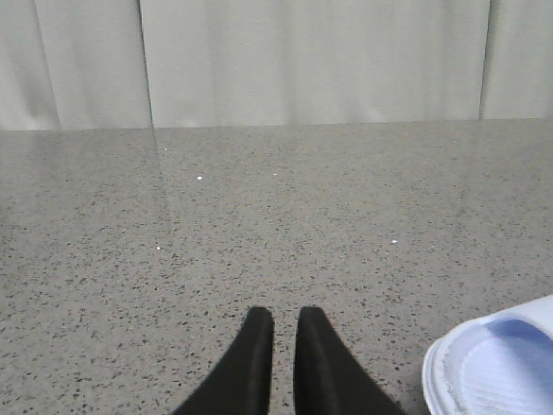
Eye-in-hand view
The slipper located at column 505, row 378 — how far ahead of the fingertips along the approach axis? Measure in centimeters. 5.4
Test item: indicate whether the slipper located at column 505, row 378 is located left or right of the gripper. right
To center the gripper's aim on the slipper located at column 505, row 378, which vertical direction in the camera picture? down
